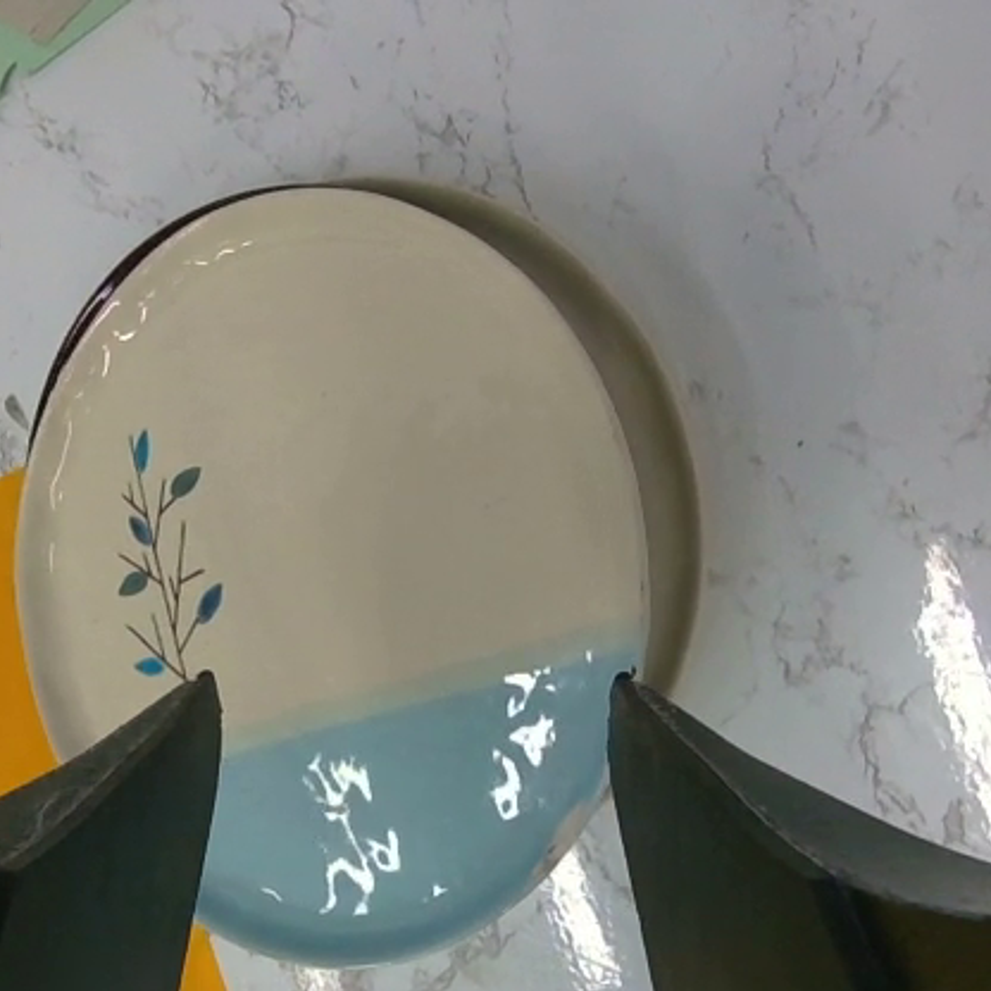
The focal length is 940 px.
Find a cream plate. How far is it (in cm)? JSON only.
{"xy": [329, 477], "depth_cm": 24.3}
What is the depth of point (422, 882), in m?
0.237
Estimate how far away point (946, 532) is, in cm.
22.5
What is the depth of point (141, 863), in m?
0.107
